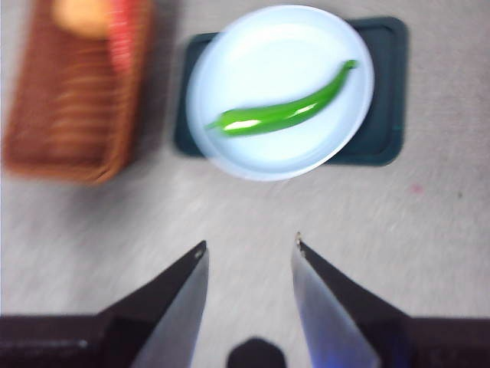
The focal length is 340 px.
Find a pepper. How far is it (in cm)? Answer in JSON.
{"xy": [254, 120], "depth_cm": 36.9}
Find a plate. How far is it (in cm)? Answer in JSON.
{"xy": [278, 54], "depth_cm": 40.7}
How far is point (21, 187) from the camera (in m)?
0.499
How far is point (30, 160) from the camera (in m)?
0.459
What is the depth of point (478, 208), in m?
0.316
